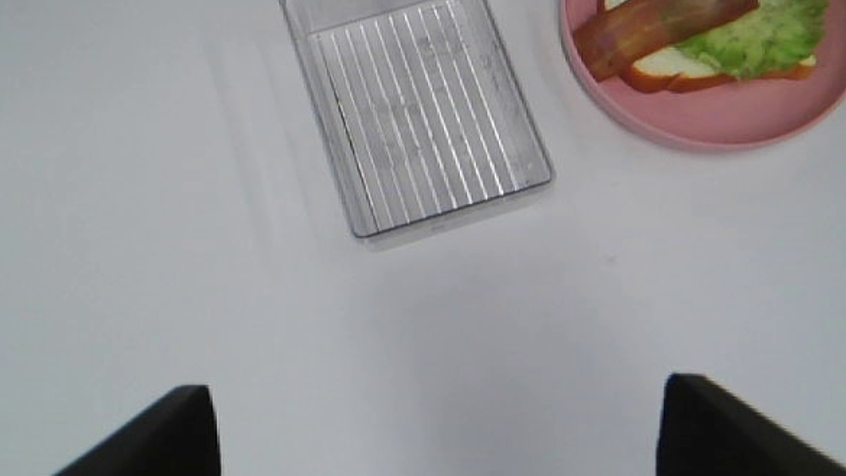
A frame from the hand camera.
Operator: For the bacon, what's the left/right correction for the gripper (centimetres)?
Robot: right: 16.3 cm
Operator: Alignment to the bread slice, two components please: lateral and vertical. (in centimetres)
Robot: right: 16.3 cm, then up: 0.9 cm
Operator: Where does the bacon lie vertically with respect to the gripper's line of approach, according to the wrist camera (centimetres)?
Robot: up: 4.4 cm
